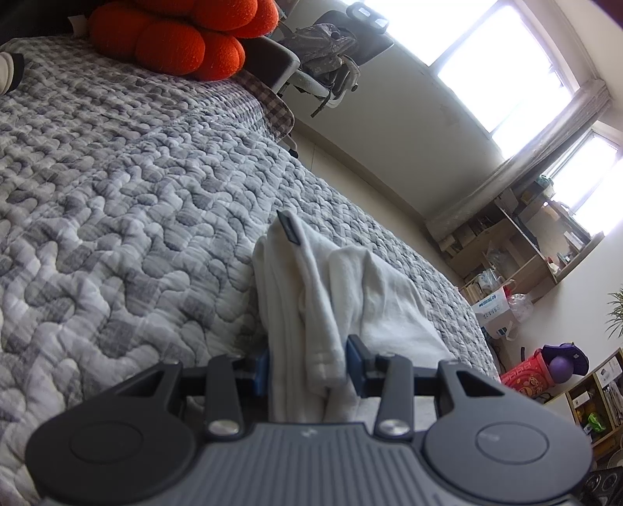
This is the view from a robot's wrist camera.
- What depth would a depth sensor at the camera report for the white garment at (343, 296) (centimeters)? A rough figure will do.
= 15
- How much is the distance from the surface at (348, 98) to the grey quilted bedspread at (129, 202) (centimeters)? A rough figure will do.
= 218
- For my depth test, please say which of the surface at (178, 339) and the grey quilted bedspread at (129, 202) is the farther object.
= grey quilted bedspread at (129, 202)
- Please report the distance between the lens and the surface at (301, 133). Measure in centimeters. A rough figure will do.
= 203
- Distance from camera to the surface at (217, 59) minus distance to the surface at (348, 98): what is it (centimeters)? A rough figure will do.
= -148
